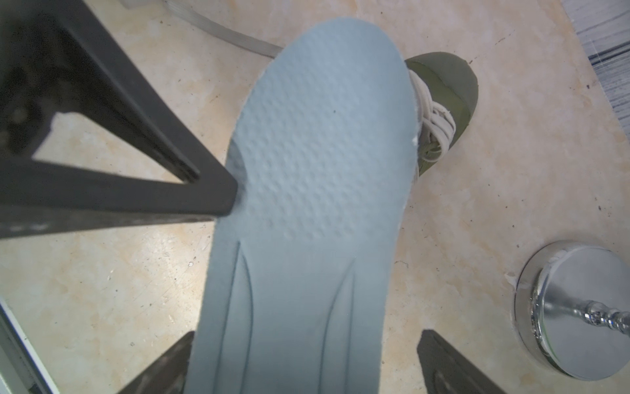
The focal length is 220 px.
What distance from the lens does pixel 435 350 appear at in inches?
3.17

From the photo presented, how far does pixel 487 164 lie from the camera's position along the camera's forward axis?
0.263 metres

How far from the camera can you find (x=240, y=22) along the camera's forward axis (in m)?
0.240

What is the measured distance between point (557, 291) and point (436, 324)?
0.137 m

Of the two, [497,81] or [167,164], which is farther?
[497,81]

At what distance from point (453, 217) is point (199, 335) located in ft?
0.902

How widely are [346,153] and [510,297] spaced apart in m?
0.313

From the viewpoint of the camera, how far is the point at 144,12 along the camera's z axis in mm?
230

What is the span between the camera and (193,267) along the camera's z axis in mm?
228

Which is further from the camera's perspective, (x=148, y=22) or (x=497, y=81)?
(x=497, y=81)

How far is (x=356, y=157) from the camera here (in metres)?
0.076

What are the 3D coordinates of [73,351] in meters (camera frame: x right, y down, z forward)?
(-0.233, 0.132, 0.215)

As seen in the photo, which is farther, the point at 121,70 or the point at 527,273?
the point at 527,273

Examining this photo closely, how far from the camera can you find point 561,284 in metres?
0.245

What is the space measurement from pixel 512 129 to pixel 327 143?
0.312 m

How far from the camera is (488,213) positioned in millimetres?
262

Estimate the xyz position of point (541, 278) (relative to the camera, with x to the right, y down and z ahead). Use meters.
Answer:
(0.261, 0.076, 0.250)
